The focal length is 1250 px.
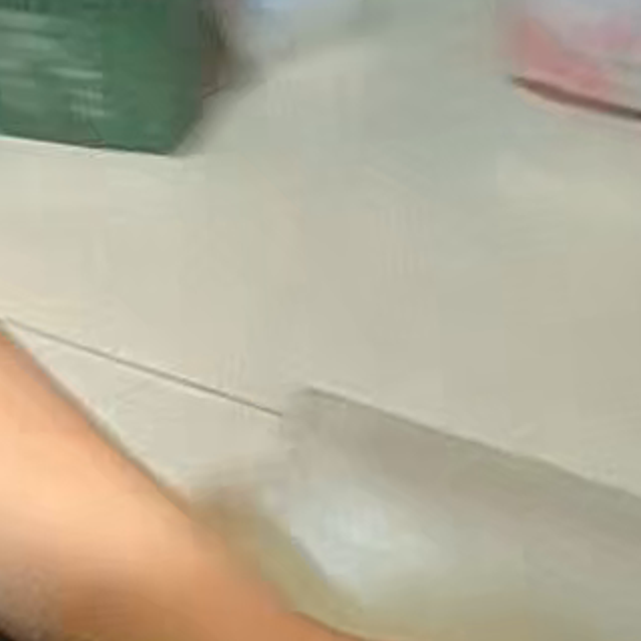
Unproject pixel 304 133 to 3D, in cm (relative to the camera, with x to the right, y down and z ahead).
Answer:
(-1.9, -22.0, 151.9)

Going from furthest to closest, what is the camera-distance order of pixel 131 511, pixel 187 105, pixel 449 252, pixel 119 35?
1. pixel 449 252
2. pixel 187 105
3. pixel 119 35
4. pixel 131 511

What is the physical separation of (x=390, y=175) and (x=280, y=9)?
22.9cm

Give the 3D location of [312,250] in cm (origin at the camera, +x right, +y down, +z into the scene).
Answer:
(-1.0, -8.6, 157.0)

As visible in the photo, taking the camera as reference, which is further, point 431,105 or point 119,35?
point 431,105

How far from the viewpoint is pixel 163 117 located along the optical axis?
142.2cm

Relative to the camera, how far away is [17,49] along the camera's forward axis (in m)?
1.296

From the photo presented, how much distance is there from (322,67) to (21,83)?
344 mm

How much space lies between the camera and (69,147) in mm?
1511

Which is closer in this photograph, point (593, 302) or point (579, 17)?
point (579, 17)

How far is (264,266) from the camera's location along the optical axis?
158.2 cm

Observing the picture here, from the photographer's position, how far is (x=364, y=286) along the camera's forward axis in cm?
157.5

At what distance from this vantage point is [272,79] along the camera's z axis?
4.924ft

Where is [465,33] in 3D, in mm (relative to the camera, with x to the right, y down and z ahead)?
(160, -314, 1414)

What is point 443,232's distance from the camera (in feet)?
5.019

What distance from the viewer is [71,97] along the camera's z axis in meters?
1.394

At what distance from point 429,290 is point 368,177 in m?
0.158

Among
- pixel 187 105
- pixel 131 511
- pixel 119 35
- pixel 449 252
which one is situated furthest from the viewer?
pixel 449 252

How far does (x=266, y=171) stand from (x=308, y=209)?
6.8 cm

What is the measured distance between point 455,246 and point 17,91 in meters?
0.534

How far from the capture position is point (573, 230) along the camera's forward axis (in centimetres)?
149.1

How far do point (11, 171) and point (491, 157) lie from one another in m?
0.569

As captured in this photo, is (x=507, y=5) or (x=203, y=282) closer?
(x=507, y=5)
